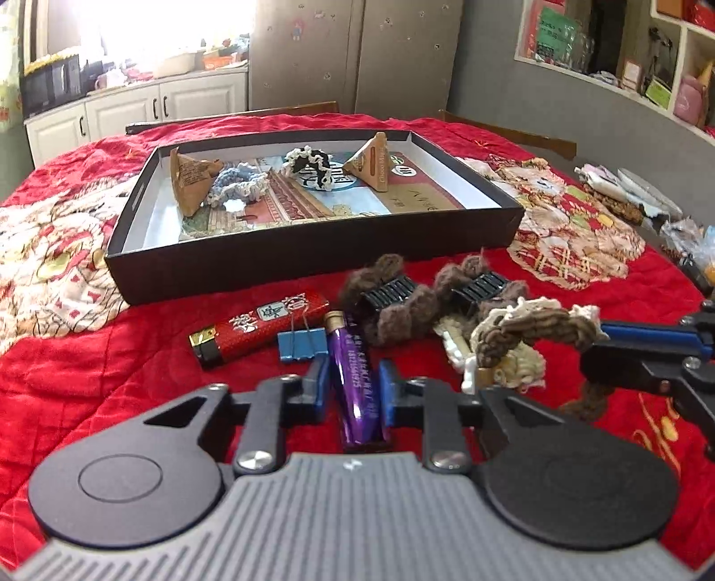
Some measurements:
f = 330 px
deeper of the blue binder clip @ 301,341 and the black shallow box @ 313,250 = the black shallow box
depth reading for the red lighter @ 259,323 = 17.5cm
true distance pixel 313,486 to the red lighter @ 259,323 = 13.4cm
the purple tube @ 355,379 range from camera = 13.7cm
pixel 305,281 depth estimate = 21.9cm
pixel 502,400 vs pixel 234,86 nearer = pixel 502,400
pixel 342,86 vs pixel 339,140 nearer camera = pixel 339,140
